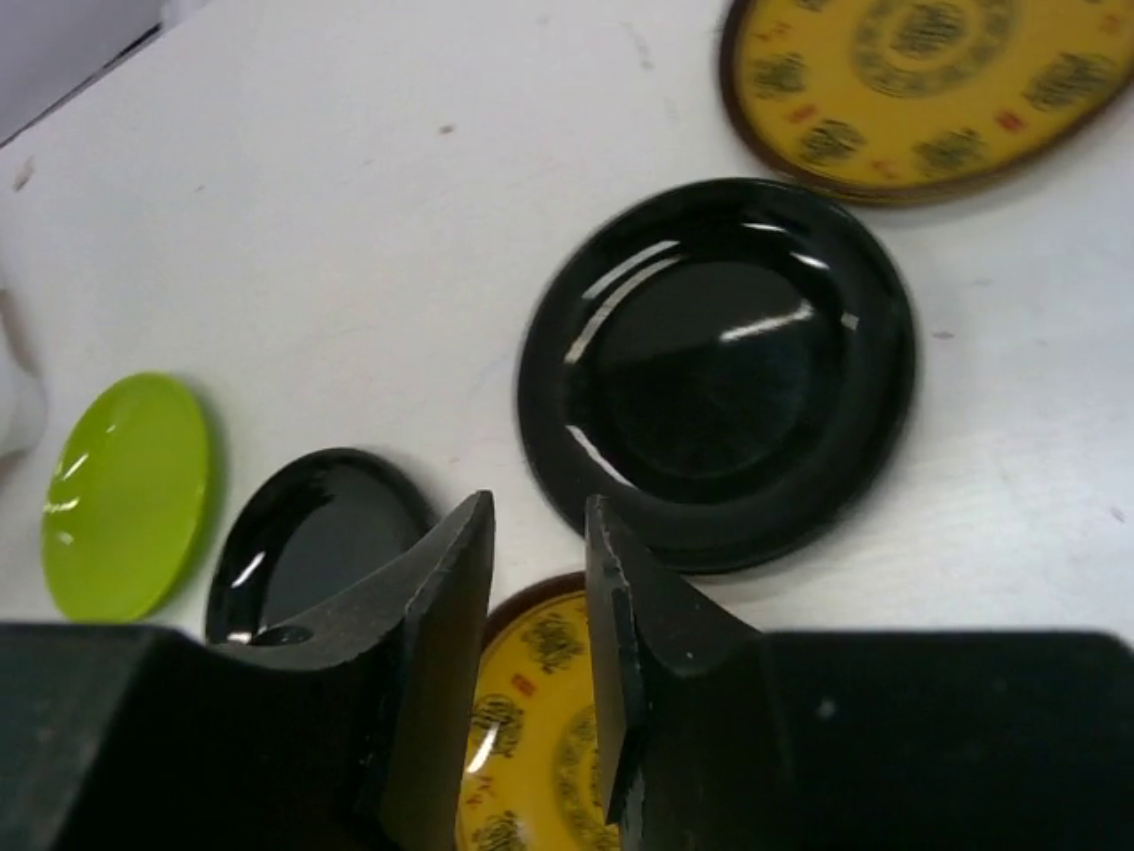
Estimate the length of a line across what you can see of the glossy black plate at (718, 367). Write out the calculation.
True span ≈ 14.6 cm
Edge pixels: (543, 302), (895, 438)
Span in the image = sqrt((895 - 543)^2 + (438 - 302)^2) = 377 px
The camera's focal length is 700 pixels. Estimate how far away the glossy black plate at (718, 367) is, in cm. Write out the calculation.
Distance = focal length * true span / span in the image = 700 * 14.6 / 377 = 27.1 cm
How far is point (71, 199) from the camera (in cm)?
54.7
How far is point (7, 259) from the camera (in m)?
0.574
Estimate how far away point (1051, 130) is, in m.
0.226
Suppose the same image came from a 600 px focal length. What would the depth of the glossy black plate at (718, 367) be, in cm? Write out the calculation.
Distance = focal length * true span / span in the image = 600 * 14.6 / 377 = 23.2 cm
